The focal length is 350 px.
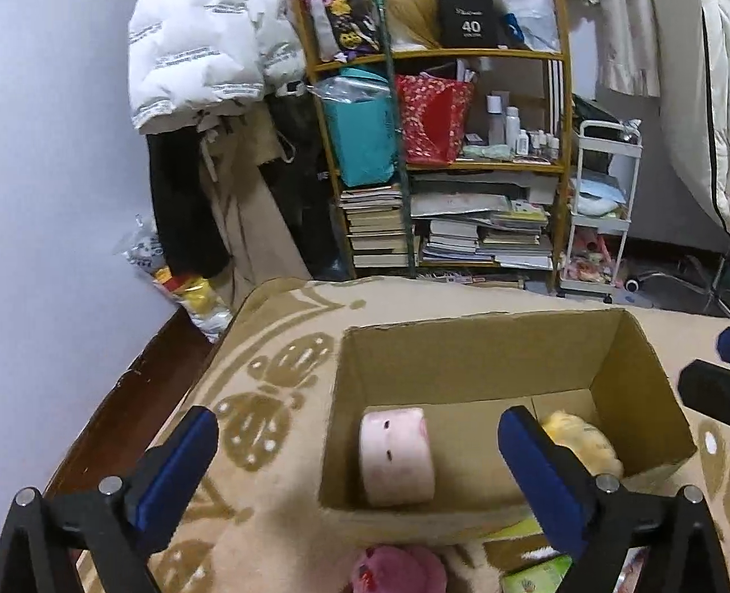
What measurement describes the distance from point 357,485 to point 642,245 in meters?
1.484

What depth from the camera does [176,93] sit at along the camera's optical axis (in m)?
0.530

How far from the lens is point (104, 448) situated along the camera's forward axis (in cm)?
82.0

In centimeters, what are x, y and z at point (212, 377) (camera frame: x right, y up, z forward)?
(-20.5, -10.9, 43.5)

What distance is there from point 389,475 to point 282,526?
114 millimetres

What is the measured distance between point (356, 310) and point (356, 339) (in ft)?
0.685

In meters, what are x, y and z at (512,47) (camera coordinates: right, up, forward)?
(0.392, 0.664, 0.700)

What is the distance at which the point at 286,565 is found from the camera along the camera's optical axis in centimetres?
22.1

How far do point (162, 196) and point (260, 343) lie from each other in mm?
629

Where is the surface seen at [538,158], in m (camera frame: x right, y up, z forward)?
(0.506, 0.405, 0.882)

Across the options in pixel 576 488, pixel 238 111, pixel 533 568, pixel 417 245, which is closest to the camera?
pixel 576 488

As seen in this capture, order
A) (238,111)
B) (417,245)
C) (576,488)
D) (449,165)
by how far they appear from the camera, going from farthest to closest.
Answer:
(417,245), (449,165), (238,111), (576,488)

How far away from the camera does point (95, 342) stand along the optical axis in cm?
84.4

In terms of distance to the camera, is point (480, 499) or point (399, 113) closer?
point (480, 499)

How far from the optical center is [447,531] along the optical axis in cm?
17.9

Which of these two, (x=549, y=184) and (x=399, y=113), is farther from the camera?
(x=549, y=184)

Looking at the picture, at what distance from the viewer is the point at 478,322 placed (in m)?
0.259

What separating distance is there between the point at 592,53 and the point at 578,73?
0.102m

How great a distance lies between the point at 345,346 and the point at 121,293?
1.014 metres

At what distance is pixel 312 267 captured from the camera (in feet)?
3.977

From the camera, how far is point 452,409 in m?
0.322

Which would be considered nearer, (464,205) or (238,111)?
(238,111)

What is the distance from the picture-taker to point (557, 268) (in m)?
1.010
